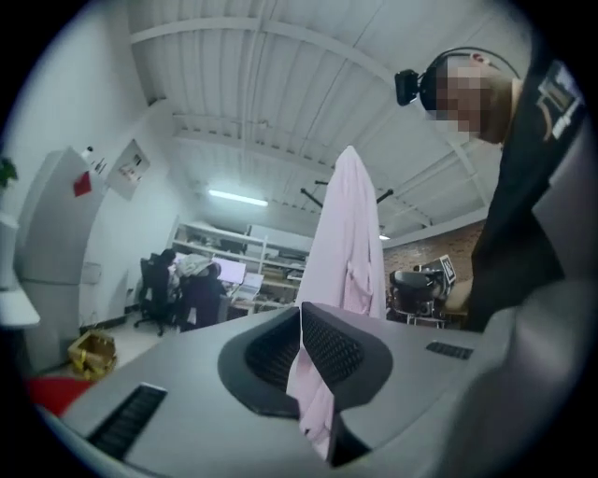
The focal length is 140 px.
Quick one: depth of the spot at (200, 284)? Answer: ~3.8 ft
How far off is the spot at (231, 274) from the spot at (193, 175)? Answer: ~7.3 ft
Let me know the depth of the spot at (231, 274). Answer: ~7.3 ft
Give me the depth of the spot at (236, 161). Answer: ~6.9 ft
How far does the spot at (236, 161) sit from the spot at (405, 141)? Answer: ~8.3 ft
From the camera's point of view, is the spot at (193, 175) more than 12 ft away? True or false? Answer: False
